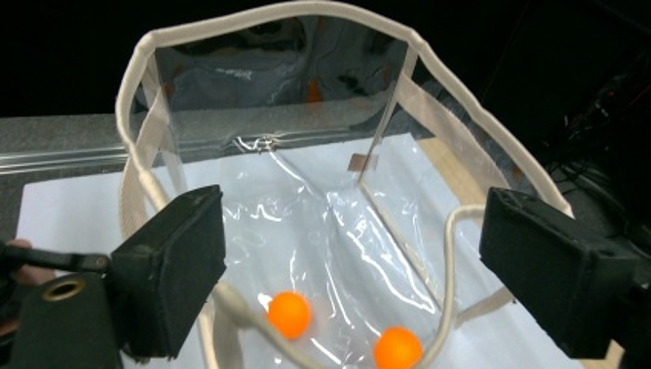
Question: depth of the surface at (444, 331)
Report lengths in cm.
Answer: 12.3cm

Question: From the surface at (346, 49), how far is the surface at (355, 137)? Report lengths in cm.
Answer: 15.7cm

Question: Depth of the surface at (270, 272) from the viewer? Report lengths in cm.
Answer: 34.1cm

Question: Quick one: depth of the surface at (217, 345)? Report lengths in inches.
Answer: 4.9in

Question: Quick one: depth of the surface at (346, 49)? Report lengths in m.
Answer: 0.312m

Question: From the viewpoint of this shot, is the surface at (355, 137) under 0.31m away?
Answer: no

